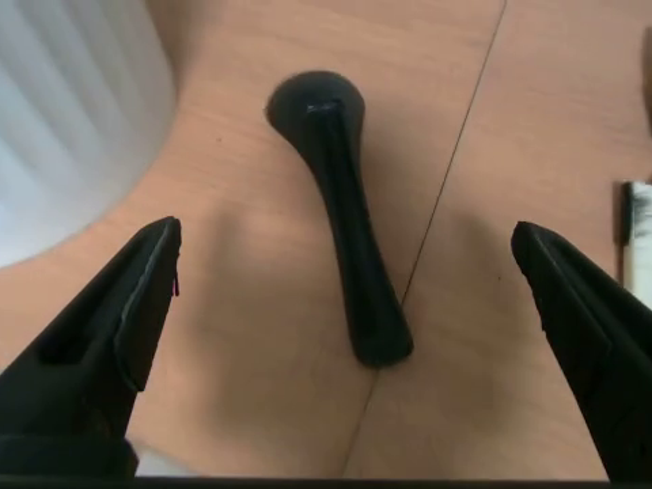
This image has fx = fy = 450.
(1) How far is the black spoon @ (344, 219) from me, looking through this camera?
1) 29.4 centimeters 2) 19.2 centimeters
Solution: 2
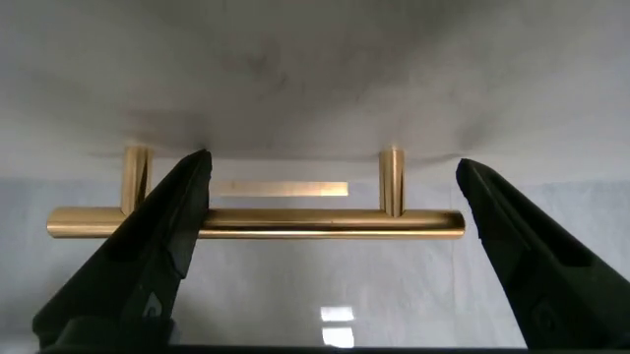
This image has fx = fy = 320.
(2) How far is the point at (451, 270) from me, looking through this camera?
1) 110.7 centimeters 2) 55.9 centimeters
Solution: 2
